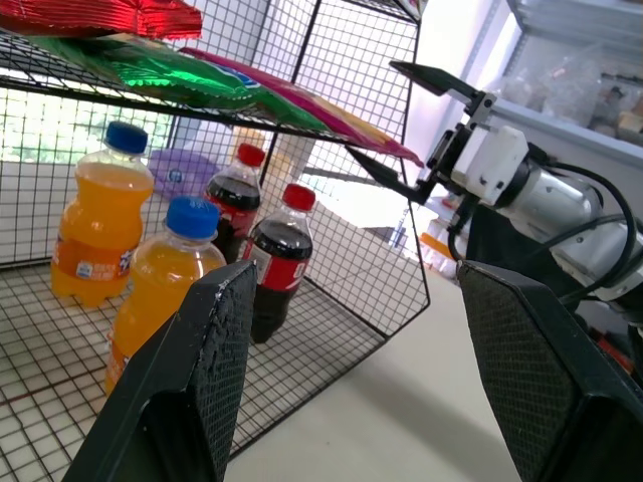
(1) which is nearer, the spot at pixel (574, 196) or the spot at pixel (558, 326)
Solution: the spot at pixel (558, 326)
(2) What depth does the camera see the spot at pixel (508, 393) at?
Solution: about 76 millimeters
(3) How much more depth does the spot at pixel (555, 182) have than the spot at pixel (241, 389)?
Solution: about 228 millimeters
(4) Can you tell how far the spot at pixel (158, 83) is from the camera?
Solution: about 155 millimeters
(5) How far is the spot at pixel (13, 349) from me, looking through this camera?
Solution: about 281 millimeters
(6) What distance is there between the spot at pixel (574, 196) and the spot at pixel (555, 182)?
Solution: about 19 millimeters
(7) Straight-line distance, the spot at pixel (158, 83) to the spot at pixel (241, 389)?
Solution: about 126 millimeters
